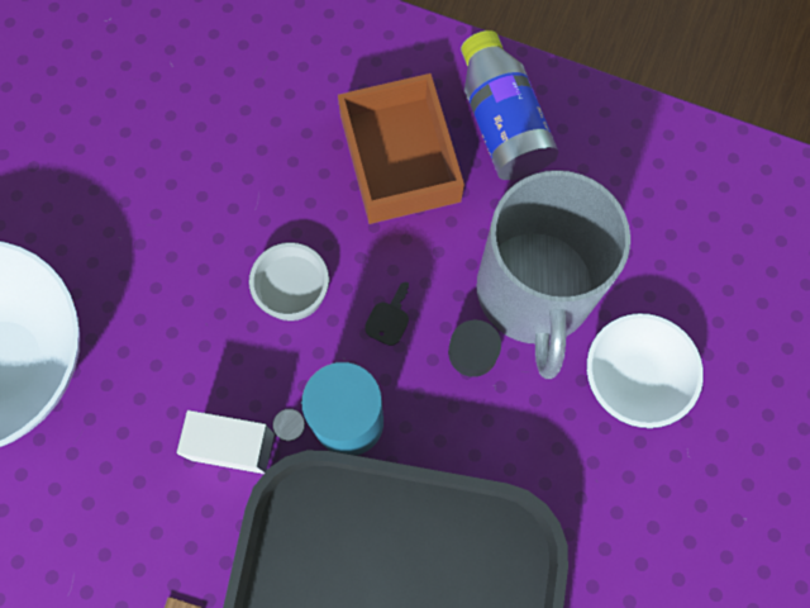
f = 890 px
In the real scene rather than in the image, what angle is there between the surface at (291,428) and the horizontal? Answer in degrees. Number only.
0

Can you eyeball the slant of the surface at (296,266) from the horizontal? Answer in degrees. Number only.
0

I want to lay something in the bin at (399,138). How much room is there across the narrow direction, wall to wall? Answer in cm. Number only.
6.4

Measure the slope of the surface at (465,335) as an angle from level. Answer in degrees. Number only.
0

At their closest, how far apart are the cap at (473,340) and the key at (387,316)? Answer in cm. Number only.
3.4

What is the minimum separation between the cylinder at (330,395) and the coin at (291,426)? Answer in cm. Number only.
0.7

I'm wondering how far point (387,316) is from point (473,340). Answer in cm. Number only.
6.8

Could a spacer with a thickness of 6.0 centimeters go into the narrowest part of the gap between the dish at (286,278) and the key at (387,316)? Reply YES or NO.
NO

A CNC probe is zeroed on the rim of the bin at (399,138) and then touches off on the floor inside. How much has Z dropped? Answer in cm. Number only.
2.9

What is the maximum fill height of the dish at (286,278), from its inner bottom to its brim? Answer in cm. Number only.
1.3

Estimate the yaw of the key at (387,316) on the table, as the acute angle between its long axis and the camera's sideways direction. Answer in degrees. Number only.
64

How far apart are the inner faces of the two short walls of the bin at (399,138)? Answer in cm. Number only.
8.5

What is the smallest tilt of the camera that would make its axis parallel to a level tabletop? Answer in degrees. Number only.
74

